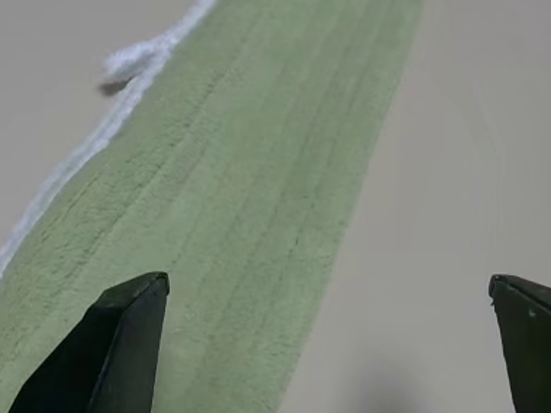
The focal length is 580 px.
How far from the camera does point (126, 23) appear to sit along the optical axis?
0.313 m

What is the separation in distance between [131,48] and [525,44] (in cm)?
20.3

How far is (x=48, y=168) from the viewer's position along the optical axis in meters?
0.241

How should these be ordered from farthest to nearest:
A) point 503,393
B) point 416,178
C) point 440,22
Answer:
point 440,22 → point 416,178 → point 503,393

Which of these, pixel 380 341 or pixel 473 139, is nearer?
pixel 380 341

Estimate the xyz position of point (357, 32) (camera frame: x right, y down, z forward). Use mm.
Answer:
(43, -90, 301)

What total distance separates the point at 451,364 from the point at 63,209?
0.147 metres

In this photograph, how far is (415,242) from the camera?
0.219m

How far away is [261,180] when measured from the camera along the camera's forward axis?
8.97 inches

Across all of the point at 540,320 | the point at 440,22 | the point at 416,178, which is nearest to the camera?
the point at 540,320

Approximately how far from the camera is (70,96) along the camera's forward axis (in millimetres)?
273

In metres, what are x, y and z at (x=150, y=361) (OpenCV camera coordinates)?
(-0.025, 0.031, 0.112)

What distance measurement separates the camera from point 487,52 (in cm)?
30.0

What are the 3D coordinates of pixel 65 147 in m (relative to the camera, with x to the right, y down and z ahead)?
(-0.091, -0.026, 0.251)

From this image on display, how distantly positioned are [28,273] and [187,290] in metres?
0.054

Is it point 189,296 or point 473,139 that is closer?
point 189,296

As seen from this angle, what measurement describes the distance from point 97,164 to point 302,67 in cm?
10.8

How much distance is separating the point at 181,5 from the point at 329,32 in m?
0.088

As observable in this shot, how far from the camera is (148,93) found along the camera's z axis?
0.831 ft

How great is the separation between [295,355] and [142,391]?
0.297 ft

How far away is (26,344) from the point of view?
0.177 meters

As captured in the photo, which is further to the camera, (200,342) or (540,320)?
(200,342)

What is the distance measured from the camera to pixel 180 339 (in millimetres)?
184
